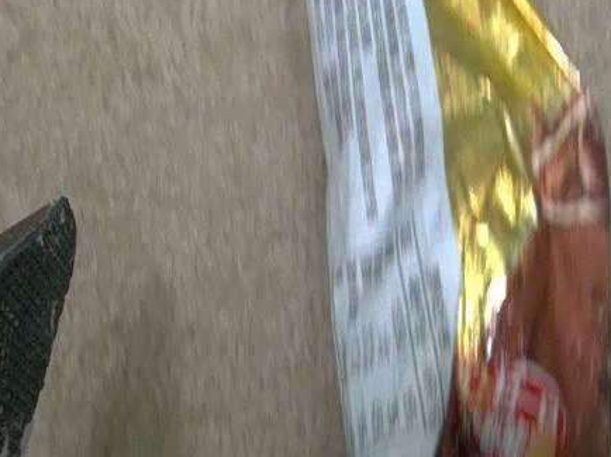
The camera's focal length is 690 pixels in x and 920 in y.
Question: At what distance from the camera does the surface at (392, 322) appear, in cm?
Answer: 13.6

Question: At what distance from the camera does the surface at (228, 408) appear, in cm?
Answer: 15.1

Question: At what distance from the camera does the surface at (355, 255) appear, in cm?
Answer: 14.4

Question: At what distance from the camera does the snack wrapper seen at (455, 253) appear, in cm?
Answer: 13.6

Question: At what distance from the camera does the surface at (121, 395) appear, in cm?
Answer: 15.0

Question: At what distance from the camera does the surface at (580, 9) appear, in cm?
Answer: 21.1

